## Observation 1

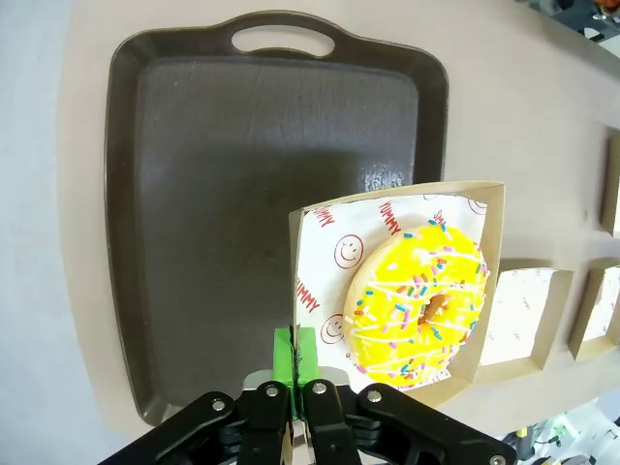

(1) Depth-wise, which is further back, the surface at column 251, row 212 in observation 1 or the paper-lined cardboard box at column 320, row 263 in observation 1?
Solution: the surface at column 251, row 212 in observation 1
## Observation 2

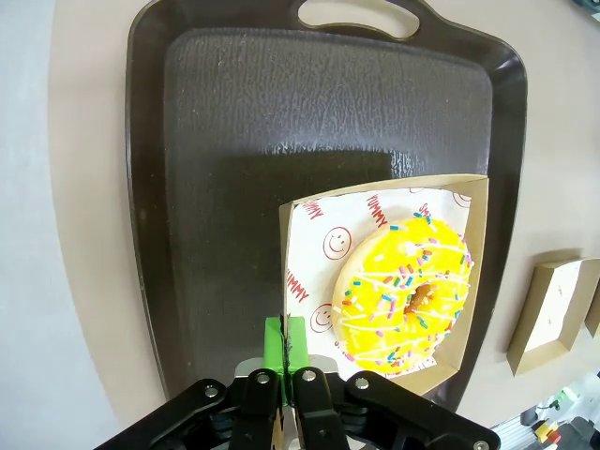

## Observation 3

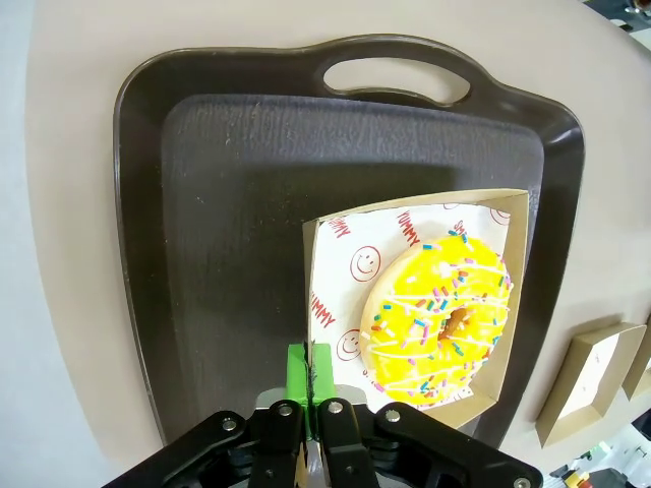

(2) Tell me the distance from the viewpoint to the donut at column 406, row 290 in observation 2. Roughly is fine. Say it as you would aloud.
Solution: seven inches
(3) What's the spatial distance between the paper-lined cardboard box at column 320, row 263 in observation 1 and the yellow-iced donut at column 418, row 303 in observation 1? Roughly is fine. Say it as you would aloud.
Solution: two inches
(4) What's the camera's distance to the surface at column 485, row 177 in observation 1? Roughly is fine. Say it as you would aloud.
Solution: thirteen inches
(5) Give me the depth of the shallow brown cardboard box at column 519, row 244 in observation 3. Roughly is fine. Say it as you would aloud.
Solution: eight inches
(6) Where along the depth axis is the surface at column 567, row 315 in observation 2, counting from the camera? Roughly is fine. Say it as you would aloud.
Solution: fourteen inches
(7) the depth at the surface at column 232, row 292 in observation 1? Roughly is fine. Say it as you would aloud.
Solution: thirteen inches
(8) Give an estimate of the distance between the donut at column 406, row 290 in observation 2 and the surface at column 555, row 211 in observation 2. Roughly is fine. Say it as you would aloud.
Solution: ten inches
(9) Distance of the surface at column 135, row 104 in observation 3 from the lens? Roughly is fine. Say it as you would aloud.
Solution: six inches
